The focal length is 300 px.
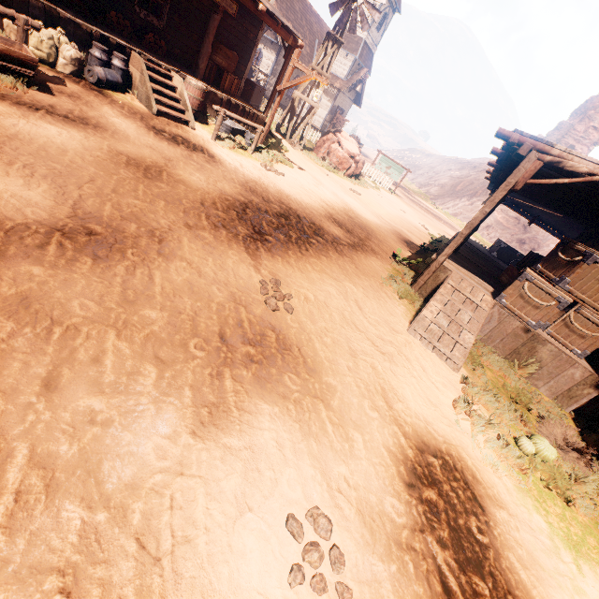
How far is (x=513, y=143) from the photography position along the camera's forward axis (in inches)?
226

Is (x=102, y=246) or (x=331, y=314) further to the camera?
(x=331, y=314)

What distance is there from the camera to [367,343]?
14.5 feet

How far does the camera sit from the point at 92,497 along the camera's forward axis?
1.65m

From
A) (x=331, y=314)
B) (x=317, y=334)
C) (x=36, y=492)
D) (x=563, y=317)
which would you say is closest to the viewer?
(x=36, y=492)

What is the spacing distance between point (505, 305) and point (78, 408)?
7480 mm

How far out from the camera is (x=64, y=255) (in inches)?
112

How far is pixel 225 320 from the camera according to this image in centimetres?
327

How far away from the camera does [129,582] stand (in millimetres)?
1478

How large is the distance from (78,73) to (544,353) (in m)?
12.3

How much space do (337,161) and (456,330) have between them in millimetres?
15080

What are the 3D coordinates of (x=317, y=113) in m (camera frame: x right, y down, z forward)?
(2.00, -20.35, 32.81)

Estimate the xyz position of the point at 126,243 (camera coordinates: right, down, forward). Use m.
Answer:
(-1.98, -0.64, 3.43)

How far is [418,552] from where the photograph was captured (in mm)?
2340

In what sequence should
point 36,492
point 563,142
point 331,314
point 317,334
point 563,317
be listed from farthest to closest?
1. point 563,142
2. point 563,317
3. point 331,314
4. point 317,334
5. point 36,492

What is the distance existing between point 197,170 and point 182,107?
4018mm

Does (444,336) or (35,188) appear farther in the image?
(444,336)

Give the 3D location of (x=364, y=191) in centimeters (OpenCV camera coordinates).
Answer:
(391, -650, 1800)

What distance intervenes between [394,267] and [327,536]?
7148 mm

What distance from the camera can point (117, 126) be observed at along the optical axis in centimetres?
602

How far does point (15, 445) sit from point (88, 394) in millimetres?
430

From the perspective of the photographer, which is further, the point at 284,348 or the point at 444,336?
the point at 444,336

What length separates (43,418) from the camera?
1808mm
